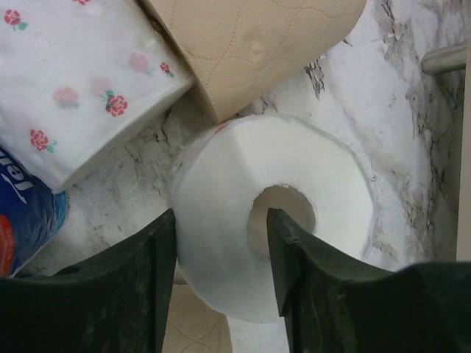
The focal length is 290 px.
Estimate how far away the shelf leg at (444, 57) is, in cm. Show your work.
True size: about 2.3 cm
Edges: (442, 48), (448, 71)
Size in pixels = sqrt((448 - 442)^2 + (71 - 48)^2) = 24 px
Depth = focal length * true size / size in pixels = 290 * 2.3 / 24 = 27.8 cm
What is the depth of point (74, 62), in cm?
11.8
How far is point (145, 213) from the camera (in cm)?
24.0
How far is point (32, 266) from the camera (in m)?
0.223
